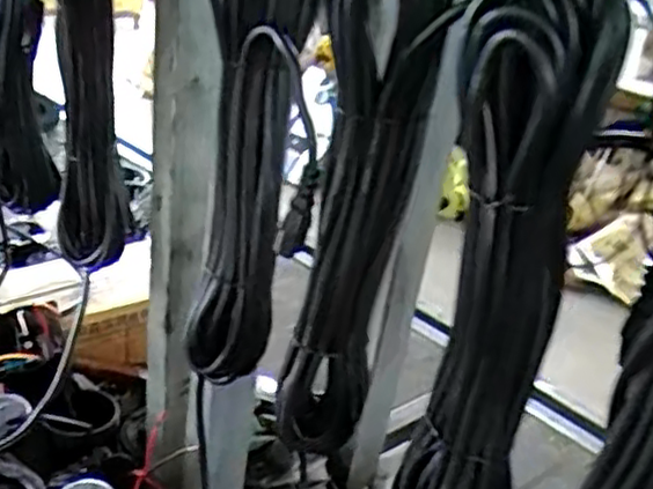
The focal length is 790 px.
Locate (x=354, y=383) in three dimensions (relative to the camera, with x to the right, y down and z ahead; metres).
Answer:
(0.020, 0.098, 0.558)

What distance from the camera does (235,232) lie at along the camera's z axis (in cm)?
61.2

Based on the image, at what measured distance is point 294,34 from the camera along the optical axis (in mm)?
565

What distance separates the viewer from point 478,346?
43.6 centimetres

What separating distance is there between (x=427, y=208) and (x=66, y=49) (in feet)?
1.240

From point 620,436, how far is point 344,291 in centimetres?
19.8

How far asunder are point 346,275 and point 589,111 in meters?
0.201

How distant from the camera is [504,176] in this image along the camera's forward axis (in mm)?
384

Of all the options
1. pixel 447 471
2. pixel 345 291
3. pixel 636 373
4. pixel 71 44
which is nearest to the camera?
pixel 636 373

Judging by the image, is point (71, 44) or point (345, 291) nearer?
point (345, 291)

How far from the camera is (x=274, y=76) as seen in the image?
556mm

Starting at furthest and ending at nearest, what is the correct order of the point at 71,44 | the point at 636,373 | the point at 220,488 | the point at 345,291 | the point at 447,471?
the point at 220,488, the point at 71,44, the point at 345,291, the point at 447,471, the point at 636,373

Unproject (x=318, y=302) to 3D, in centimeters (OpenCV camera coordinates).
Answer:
(-0.5, 3.9, 52.7)

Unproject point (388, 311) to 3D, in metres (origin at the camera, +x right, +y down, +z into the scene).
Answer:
(0.068, 0.074, 0.874)

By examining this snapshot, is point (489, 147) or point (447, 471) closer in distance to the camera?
point (489, 147)

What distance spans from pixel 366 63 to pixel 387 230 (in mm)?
112

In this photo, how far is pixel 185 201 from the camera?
0.708 m

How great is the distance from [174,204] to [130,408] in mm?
436

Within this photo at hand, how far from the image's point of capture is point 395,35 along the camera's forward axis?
46.3cm

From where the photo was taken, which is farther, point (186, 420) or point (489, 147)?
point (186, 420)

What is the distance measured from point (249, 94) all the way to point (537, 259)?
246 millimetres

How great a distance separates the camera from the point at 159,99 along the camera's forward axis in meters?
0.689

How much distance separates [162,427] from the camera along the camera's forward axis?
0.788 meters
